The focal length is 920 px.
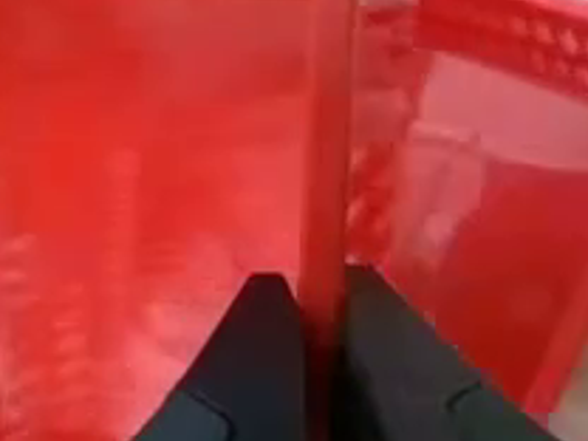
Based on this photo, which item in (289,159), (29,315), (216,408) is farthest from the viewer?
(29,315)

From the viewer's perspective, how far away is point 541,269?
0.892ft

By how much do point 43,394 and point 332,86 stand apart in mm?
117

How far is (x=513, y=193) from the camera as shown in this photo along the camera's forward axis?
0.915 feet

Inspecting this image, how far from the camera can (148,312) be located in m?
0.169

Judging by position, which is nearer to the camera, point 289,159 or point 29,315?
point 289,159

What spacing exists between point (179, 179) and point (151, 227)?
0.011 meters

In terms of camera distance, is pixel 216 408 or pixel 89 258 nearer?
pixel 216 408

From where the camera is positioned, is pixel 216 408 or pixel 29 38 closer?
pixel 216 408

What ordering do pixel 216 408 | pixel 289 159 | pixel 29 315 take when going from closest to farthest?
pixel 216 408 < pixel 289 159 < pixel 29 315

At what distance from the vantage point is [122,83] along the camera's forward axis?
6.42 inches

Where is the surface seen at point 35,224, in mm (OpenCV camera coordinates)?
(-51, 1, 174)

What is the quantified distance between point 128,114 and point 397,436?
0.108m

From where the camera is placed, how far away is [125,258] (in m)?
0.169

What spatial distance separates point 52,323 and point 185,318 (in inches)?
1.15

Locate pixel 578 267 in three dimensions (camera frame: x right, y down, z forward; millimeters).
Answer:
(78, 13, 266)

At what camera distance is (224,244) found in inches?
6.31

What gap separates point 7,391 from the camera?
0.596 feet

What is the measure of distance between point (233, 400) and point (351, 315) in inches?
0.90

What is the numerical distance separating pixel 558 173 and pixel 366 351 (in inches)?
8.02

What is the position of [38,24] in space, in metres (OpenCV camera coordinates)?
(-0.049, -0.037, 0.166)

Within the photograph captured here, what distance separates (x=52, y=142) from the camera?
0.170 metres

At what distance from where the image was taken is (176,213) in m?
0.163
